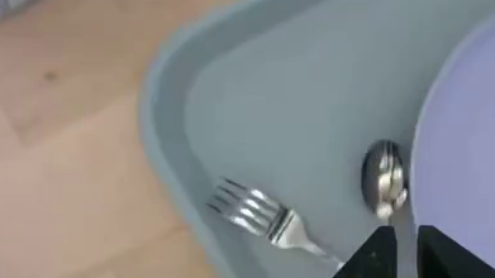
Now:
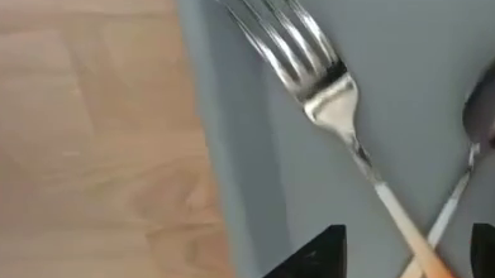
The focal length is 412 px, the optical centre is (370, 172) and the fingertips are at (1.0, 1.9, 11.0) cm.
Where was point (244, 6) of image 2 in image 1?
[221, 201]
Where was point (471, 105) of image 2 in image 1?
[364, 188]
